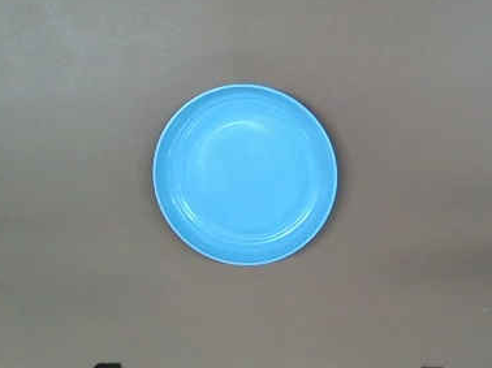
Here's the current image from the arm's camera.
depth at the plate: 56 centimeters
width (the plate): 20 centimeters
